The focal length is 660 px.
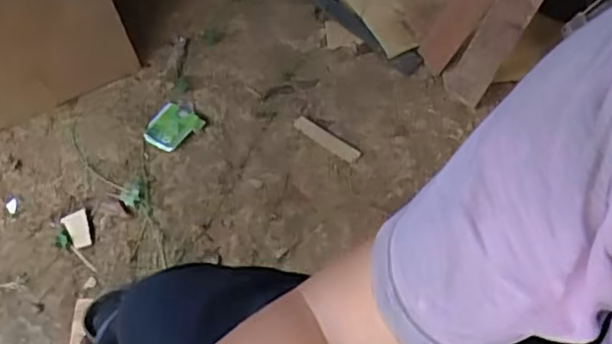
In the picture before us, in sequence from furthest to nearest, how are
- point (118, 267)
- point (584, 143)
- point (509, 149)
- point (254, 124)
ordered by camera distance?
1. point (254, 124)
2. point (118, 267)
3. point (509, 149)
4. point (584, 143)

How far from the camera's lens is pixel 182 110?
46.20 inches

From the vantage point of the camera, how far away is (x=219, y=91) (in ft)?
3.907

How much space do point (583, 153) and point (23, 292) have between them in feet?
3.183

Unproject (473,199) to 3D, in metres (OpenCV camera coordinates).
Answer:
(0.087, 0.014, 0.341)

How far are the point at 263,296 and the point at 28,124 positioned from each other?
0.768m

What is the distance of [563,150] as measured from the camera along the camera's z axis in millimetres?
295

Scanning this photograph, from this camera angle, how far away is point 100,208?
1115mm

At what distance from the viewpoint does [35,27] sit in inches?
40.92

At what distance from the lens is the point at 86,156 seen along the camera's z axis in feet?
3.664

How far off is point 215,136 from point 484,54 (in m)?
0.511

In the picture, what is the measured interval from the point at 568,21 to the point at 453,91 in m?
0.242

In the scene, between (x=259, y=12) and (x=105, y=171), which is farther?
(x=259, y=12)

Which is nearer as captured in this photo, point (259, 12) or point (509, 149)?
point (509, 149)

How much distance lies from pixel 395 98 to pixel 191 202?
1.435 feet

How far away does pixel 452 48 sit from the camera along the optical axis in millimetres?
1294

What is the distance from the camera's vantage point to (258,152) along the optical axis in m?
1.165

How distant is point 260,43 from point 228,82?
0.099 meters

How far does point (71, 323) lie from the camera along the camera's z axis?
1048mm

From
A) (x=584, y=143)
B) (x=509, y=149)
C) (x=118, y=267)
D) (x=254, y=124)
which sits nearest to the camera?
(x=584, y=143)

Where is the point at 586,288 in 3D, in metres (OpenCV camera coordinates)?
(0.134, 0.056, 0.314)

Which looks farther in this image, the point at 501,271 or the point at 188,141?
the point at 188,141

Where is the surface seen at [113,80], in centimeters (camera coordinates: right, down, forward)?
(-34.3, -16.4, 118.0)
